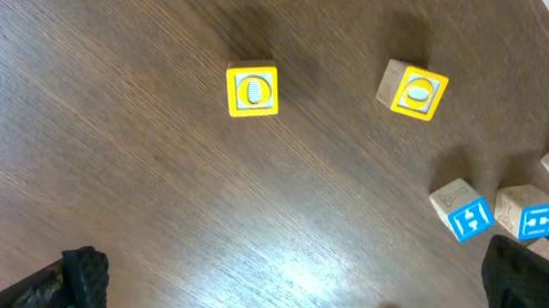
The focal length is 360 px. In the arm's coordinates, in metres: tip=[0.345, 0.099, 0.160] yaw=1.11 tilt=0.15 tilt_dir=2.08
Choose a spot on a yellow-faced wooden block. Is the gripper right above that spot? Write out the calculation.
Yellow-faced wooden block: at (253, 86)
Where the gripper would land: (264, 118)
Gap right in the image: about -0.007 m
Gap up in the image: about 0.020 m
Image right, in the arm's axes = (cos(yaw), sin(yaw)) = (cos(1.11), sin(1.11)) = (0.445, 0.896)
Image up, in the arm's axes = (-sin(yaw), cos(yaw)) = (-0.896, 0.445)
Move = gap right * image right + gap up * image up = -0.007 * (0.445, 0.896) + 0.020 * (-0.896, 0.445) = (-0.021, 0.003) m
New position = tip + move = (0.345, 0.099) + (-0.021, 0.003) = (0.324, 0.102) m
Length of the move = sqrt((-0.021)^2 + 0.003^2) = 0.021 m
Lined up (within 0.02 m)? 0.021 >= 0.02, so no
